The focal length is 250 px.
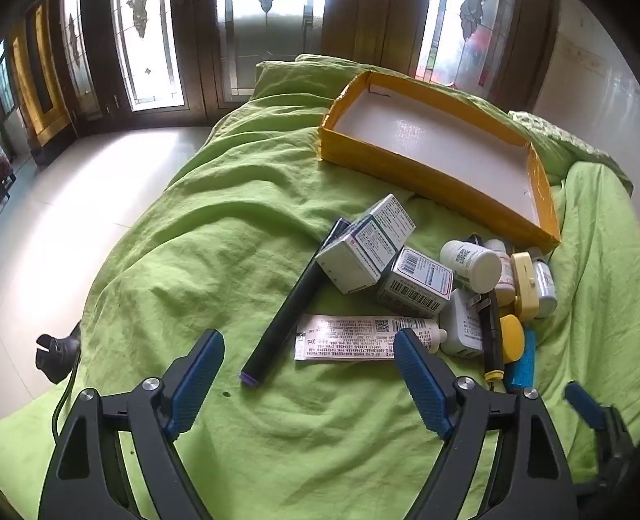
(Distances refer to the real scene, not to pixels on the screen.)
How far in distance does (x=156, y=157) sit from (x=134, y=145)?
13.27 inches

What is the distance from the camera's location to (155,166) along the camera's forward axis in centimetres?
100.3

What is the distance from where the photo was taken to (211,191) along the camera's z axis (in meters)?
0.23

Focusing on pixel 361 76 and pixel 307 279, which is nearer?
pixel 307 279

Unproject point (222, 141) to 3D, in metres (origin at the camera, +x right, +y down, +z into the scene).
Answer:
(-0.110, -0.136, 0.251)

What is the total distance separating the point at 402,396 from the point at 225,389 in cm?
11.3

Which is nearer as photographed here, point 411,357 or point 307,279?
point 411,357

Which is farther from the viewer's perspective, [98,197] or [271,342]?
[98,197]

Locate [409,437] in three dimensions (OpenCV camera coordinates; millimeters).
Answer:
(59, 112, 125)

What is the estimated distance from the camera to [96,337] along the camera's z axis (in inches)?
5.20

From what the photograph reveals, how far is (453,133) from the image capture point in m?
0.33

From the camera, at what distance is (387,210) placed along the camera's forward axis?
0.18m

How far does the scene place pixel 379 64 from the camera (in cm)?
81.7

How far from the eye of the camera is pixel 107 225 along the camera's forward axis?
2.571 ft

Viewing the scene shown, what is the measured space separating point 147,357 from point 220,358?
62mm

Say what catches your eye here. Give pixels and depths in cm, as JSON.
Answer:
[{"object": "green sheet", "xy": [223, 208], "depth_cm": 19.5}, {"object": "flat white tube", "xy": [362, 337], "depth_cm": 15.6}, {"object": "black marker", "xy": [294, 304], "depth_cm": 16.2}]

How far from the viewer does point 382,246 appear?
16.8 centimetres

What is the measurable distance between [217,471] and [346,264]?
15.6 centimetres
